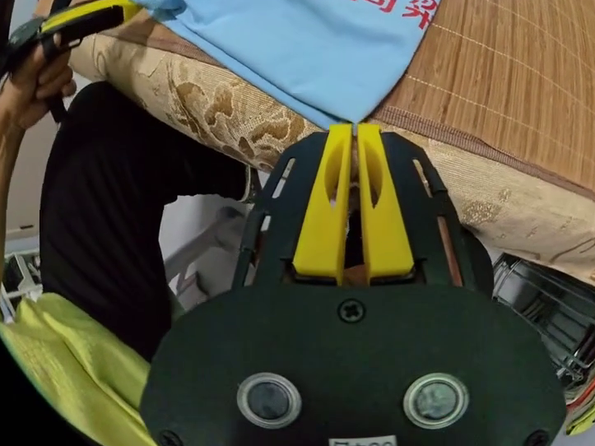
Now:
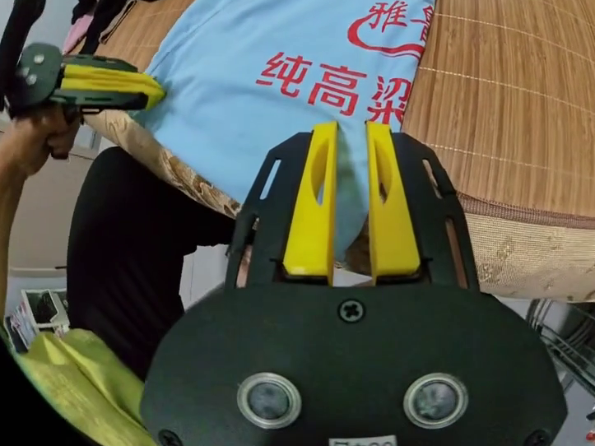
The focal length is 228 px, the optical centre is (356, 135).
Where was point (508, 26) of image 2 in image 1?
[520, 15]
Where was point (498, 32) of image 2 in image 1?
[512, 17]
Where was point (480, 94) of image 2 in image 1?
[494, 62]
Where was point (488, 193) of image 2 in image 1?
[496, 142]
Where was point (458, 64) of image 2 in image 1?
[480, 35]
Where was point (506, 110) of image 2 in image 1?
[513, 80]
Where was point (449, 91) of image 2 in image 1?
[472, 55]
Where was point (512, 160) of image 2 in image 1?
[515, 120]
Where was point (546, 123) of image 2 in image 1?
[541, 97]
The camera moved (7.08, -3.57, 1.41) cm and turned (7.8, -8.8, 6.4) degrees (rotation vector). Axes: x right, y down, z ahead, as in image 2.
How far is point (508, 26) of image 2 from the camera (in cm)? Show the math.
In image 1: (520, 15)
Lens distortion: too large to triangulate
Depth ≈ 22.6 cm
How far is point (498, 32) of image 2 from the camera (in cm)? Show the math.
In image 1: (512, 17)
Lens distortion: too large to triangulate
Depth ≈ 22.6 cm
